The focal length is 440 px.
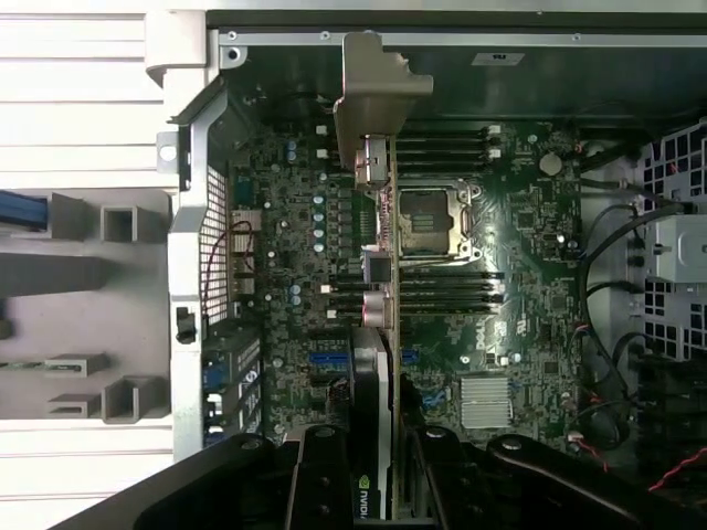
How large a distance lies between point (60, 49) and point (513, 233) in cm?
44.5

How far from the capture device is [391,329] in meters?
0.145

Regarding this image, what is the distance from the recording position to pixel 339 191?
1.239 feet

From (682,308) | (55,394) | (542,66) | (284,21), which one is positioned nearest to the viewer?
(284,21)

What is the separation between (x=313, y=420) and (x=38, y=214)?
282mm

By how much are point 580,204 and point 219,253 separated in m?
0.314

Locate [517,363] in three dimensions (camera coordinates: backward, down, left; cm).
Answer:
(-38.6, 8.3, -14.7)

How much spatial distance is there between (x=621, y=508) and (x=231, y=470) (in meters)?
0.074

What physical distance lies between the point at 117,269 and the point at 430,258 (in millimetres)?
281

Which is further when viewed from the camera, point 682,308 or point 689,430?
point 682,308

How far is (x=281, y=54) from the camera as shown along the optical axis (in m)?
0.243

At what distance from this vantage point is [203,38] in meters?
0.229

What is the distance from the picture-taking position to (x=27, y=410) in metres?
0.390

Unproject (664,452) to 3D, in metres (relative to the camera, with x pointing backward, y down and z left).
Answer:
(-0.321, 0.136, -0.233)

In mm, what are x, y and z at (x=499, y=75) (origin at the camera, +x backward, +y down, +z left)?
(-296, -133, -101)

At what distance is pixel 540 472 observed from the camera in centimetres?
9.1

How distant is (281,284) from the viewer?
0.380 m

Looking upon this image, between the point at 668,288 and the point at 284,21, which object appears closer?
the point at 284,21

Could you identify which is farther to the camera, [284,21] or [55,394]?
[55,394]

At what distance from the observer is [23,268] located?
293 millimetres

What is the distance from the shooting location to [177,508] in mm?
79

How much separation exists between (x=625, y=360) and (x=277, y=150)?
35.7 cm

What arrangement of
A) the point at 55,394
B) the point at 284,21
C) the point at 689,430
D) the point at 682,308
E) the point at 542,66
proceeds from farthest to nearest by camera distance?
1. the point at 55,394
2. the point at 682,308
3. the point at 689,430
4. the point at 542,66
5. the point at 284,21
